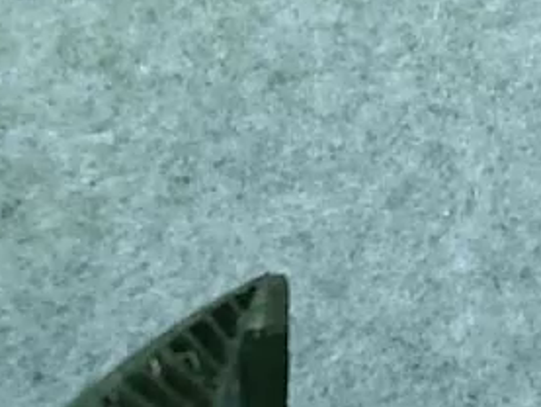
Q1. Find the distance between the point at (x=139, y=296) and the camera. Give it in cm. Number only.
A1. 14.4

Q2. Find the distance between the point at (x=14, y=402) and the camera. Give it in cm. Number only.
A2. 14.1

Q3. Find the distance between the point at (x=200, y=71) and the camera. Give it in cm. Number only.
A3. 15.1

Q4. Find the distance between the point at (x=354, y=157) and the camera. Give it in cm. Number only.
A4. 15.1

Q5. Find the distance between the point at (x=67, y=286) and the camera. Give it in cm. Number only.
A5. 14.4

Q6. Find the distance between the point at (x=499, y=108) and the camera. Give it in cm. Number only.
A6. 15.4

